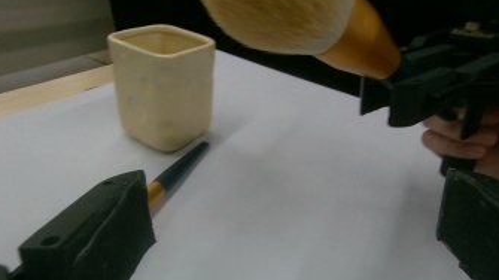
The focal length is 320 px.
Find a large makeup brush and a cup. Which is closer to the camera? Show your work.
Large makeup brush: at (316, 20), depth ≈ 10.5 cm
Cup: at (151, 84), depth ≈ 29.8 cm
Depths: 10.5 < 29.8
Closer: large makeup brush
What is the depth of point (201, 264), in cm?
24.5
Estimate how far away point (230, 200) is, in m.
0.304
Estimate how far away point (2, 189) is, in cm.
27.6
